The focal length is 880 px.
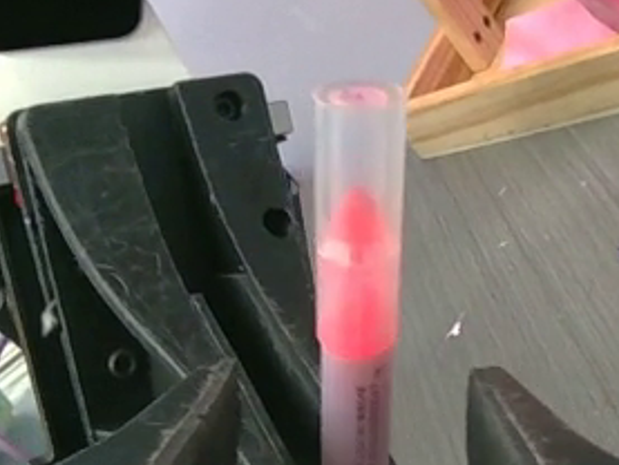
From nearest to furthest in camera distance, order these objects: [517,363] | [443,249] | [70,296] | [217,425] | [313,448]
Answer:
[217,425] < [313,448] < [70,296] < [517,363] < [443,249]

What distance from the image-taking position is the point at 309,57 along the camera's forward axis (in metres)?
0.845

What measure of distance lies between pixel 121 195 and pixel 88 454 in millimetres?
103

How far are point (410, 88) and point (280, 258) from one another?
1.755 ft

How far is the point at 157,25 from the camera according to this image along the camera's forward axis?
0.238m

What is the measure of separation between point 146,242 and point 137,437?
9.0 cm

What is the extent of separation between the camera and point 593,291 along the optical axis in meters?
0.496

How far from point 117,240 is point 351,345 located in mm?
78

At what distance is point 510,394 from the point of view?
12.1 centimetres

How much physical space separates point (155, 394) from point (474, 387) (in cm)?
9.9

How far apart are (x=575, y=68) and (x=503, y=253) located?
133 millimetres

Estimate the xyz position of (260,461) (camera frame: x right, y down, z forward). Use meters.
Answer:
(-0.009, 0.042, 0.159)

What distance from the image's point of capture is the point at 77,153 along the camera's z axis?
0.198 m

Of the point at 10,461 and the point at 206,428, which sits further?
the point at 10,461

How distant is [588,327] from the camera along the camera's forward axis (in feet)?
1.573

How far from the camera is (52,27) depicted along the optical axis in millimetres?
221

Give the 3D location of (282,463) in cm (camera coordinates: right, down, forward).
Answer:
(-0.5, 4.2, 15.9)

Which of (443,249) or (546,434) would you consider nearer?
(546,434)

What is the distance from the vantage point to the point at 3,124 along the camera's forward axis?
0.210 meters

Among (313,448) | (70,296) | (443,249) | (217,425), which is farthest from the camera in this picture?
(443,249)

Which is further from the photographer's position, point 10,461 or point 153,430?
point 10,461

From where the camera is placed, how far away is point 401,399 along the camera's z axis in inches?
21.46

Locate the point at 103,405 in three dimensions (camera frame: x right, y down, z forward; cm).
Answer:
(-4.8, 4.1, 20.6)
